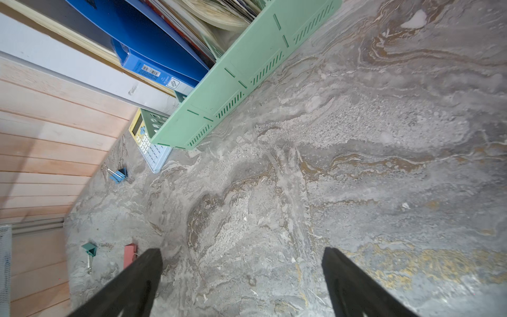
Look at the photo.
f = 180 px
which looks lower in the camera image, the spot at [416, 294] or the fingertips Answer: The spot at [416, 294] is lower in the camera image.
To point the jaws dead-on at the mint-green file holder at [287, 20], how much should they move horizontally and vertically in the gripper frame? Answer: It's 5.3 cm to the right and 13.0 cm up.
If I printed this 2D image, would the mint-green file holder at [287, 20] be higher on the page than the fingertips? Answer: Yes.
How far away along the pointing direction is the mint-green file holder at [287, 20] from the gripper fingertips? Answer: 20.4 cm more.
